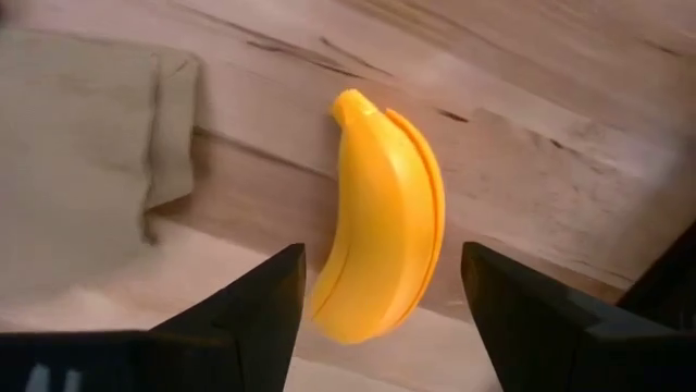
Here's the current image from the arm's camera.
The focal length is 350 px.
To aim the arm at the yellow banana @ (383, 219), jog it 0 cm left and 1 cm up.
Measured from the fingertips in the gripper frame, the tan cloth @ (76, 154) lies 11 cm left, 3 cm up and 2 cm forward.
